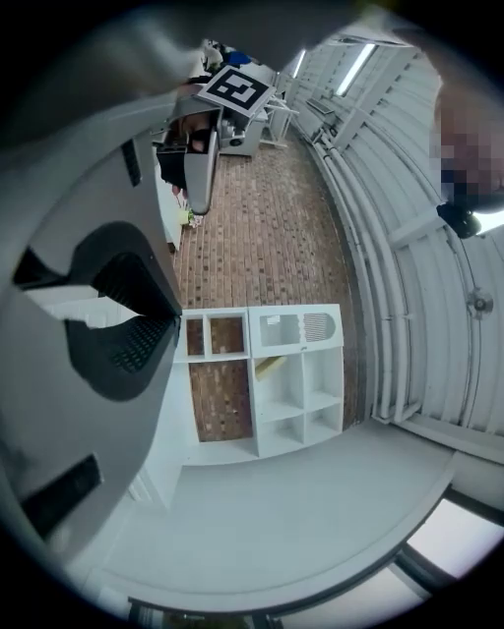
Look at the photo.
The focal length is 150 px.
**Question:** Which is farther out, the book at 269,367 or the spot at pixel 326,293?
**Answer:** the spot at pixel 326,293

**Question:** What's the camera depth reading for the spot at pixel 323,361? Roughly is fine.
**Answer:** approximately 113 centimetres

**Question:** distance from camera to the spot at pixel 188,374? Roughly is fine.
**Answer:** approximately 100 centimetres

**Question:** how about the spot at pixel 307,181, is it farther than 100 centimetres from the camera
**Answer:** yep

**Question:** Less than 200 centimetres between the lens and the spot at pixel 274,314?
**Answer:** yep

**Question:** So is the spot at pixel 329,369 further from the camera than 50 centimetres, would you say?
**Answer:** yep

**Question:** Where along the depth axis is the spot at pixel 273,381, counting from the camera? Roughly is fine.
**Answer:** approximately 108 centimetres

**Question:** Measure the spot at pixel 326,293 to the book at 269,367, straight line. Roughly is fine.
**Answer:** approximately 94 centimetres

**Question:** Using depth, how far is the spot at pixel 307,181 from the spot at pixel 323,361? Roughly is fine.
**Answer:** approximately 226 centimetres

